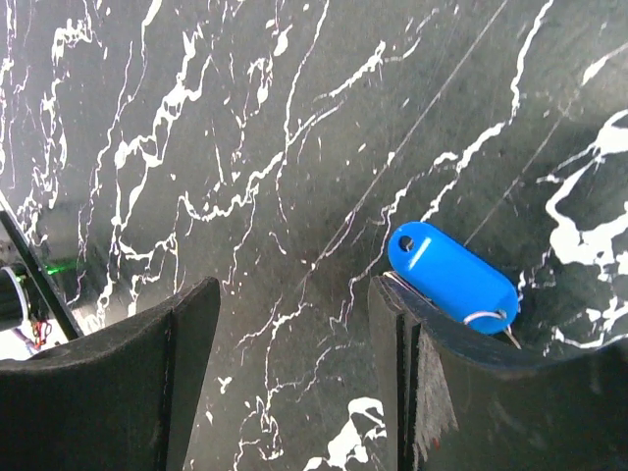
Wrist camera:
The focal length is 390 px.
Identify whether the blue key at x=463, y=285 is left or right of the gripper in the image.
right
